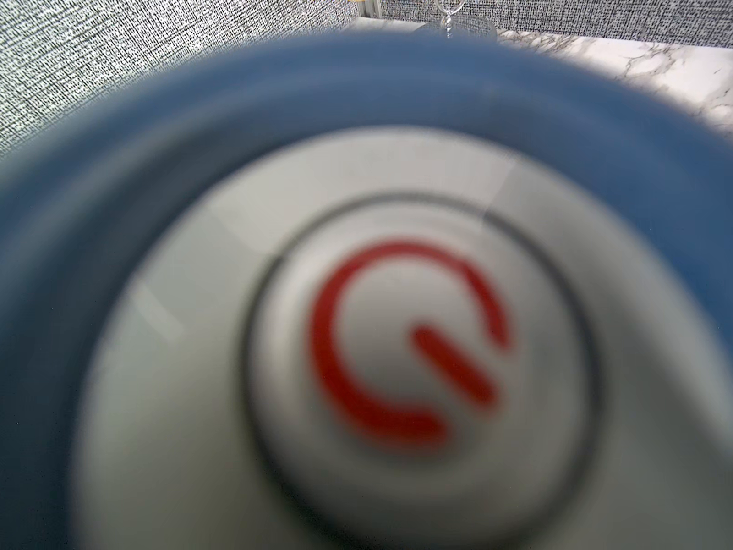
Prompt: hey which is further back, pixel (166, 56) or pixel (196, 531)
Response: Pixel (166, 56).

Prompt: How much farther into the scene does pixel (513, 22) lie than pixel (251, 523), in centimeters? A rough figure will do.
Response: ~42 cm.

Prompt: which is nearer, pixel (237, 481) or pixel (698, 110)
Response: Pixel (237, 481).

Prompt: What's the depth to pixel (719, 77), in centimeters? A rough figure will do.
Response: ~32 cm.

